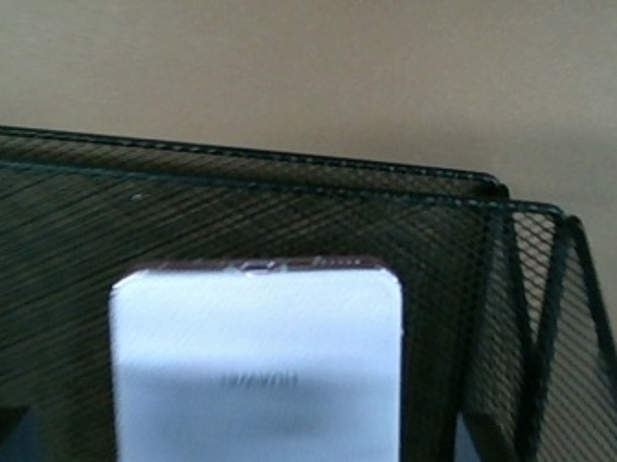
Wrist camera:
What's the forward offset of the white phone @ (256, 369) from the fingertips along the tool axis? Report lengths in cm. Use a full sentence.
Ignoring sideways offset, the white phone @ (256, 369) is ahead of the fingertips along the tool axis by 1.8 cm.
